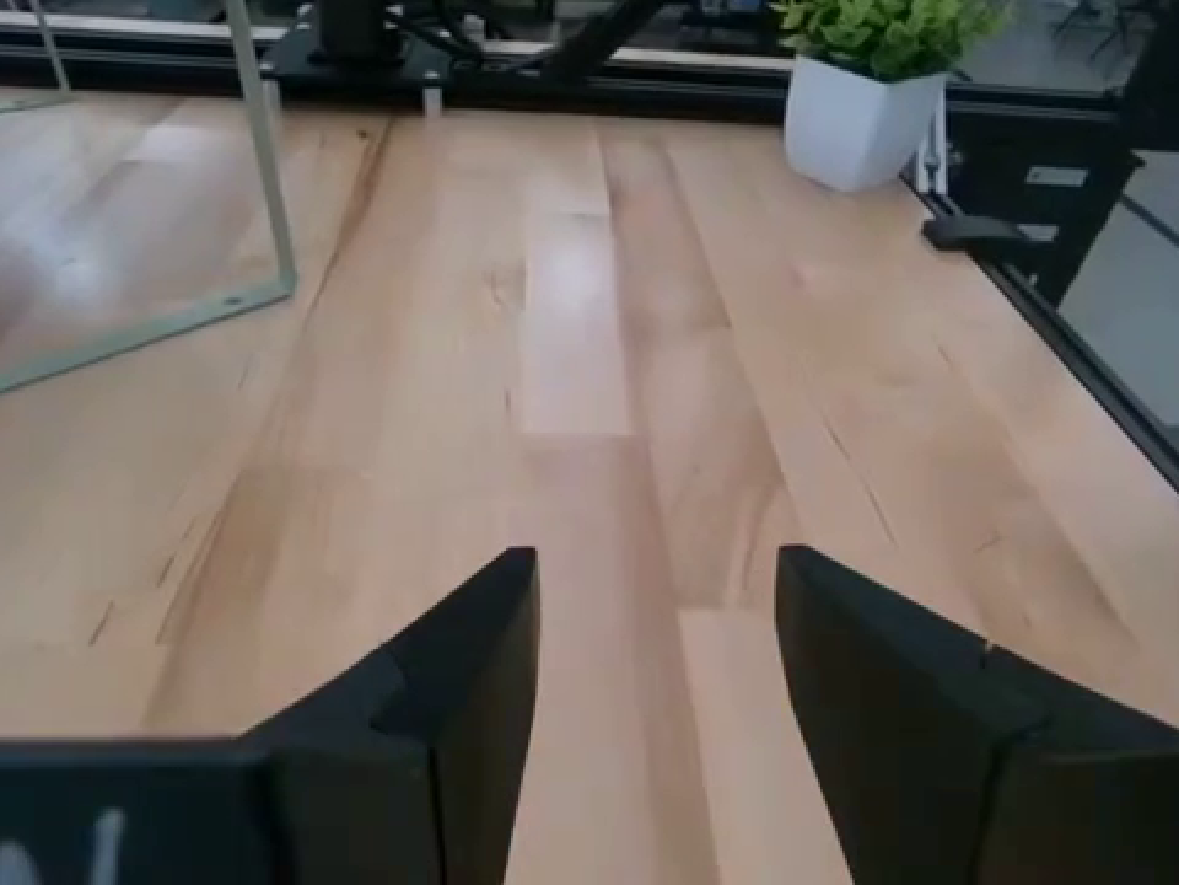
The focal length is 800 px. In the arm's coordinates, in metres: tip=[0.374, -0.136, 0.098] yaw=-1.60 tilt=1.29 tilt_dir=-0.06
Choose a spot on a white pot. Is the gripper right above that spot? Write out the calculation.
White pot: pixel (860, 119)
Going straight down, the gripper lands: below the image
Offset right in the image: about 0.145 m
Offset up in the image: about 0.396 m
Image right, in the arm's axes = (cos(yaw), sin(yaw)) = (cos(-1.60), sin(-1.60)) = (-0.029, -1.000)
Image up, in the arm's axes = (-sin(yaw), cos(yaw)) = (1.000, -0.029)
Move = offset right * image right + offset up * image up = 0.145 * (-0.029, -1.000) + 0.396 * (1.000, -0.029) = (0.392, -0.156) m
New position = tip + move = (0.374, -0.136) + (0.392, -0.156) = (0.766, -0.292) m
Distance to move = sqrt(0.392^2 + (-0.156)^2) = 0.422 m
Lined up (within 0.02 m)? 0.422 >= 0.02, so no
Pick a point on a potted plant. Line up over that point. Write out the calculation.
Potted plant: pixel (883, 47)
Going straight down, the gripper lands: below the image
Offset right in the image: about 0.145 m
Offset up in the image: about 0.390 m
Image right, in the arm's axes = (cos(yaw), sin(yaw)) = (cos(-1.60), sin(-1.60)) = (-0.029, -1.000)
Image up, in the arm's axes = (-sin(yaw), cos(yaw)) = (1.000, -0.029)
Move = offset right * image right + offset up * image up = 0.145 * (-0.029, -1.000) + 0.390 * (1.000, -0.029) = (0.386, -0.156) m
New position = tip + move = (0.374, -0.136) + (0.386, -0.156) = (0.760, -0.292) m
Distance to move = sqrt(0.386^2 + (-0.156)^2) = 0.416 m
Lined up to begin with (within 0.02 m)? 0.416 >= 0.02, so no
